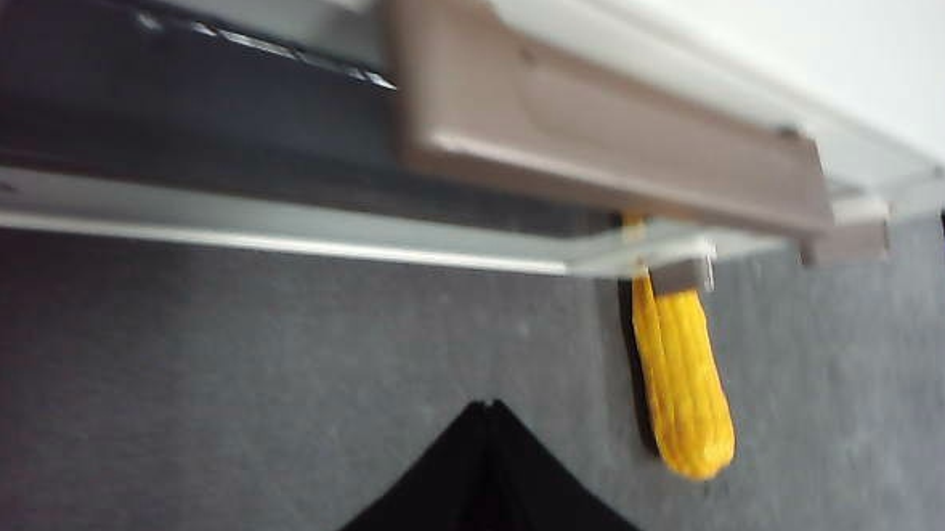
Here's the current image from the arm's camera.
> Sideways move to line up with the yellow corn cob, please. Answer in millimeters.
Right: 112 millimeters.
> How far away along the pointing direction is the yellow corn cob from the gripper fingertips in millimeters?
Approximately 251 millimeters.
